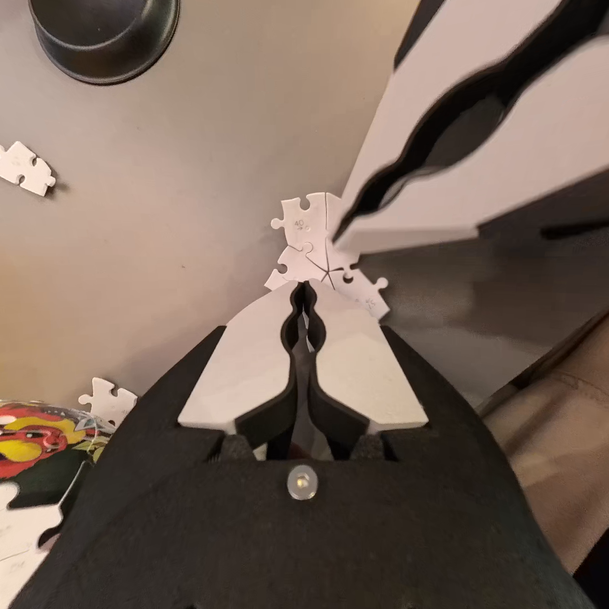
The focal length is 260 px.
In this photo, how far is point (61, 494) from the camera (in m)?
0.082

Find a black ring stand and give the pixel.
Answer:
(102, 39)

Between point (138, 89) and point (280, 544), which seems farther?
point (138, 89)

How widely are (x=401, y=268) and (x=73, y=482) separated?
166mm

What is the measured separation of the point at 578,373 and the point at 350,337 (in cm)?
16.4

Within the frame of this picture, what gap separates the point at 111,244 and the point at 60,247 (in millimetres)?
32

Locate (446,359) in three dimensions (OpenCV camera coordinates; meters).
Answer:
(0.079, 0.030, 0.142)

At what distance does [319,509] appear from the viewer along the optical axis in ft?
0.149

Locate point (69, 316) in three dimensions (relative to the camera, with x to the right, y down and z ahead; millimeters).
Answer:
(-143, 7, 156)

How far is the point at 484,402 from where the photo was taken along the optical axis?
15.4cm

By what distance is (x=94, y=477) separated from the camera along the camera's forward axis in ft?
0.175

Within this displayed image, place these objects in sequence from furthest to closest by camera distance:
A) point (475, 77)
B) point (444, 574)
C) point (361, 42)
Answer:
point (361, 42) → point (475, 77) → point (444, 574)

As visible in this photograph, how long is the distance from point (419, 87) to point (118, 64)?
17.7 cm

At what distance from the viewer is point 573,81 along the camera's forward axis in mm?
54

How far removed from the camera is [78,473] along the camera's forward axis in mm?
90

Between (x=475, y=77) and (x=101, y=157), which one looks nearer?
(x=475, y=77)

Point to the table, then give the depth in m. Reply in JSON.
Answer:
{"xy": [197, 164], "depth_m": 0.152}

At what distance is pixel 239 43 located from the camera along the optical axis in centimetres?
15.0

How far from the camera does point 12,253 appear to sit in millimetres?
158
